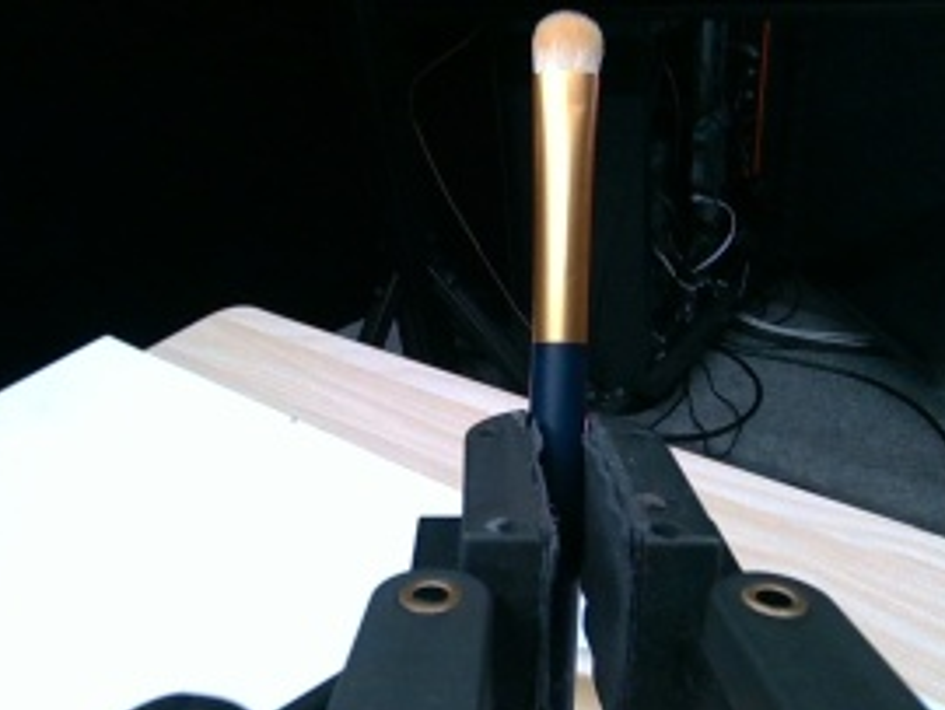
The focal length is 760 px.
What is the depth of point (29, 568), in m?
0.345
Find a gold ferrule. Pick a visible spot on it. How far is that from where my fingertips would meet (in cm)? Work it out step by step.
Where the fingertips would meet: pixel (542, 463), depth ≈ 11.2 cm
Gold ferrule: pixel (561, 89), depth ≈ 8.2 cm
Ahead = object depth - fingertip depth = 8.2 - 11.2 = -3.0 cm
Right of the fingertips ≈ 0.0 cm
Down from the fingertips ≈ -4.2 cm
Straight-line distance = sqrt(ahead^2 + right^2 + down^2) = sqrt((-3.0)^2 + 0.0^2 + (-4.2)^2) = 5.2 cm
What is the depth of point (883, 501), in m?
1.239
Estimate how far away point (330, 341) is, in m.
0.518
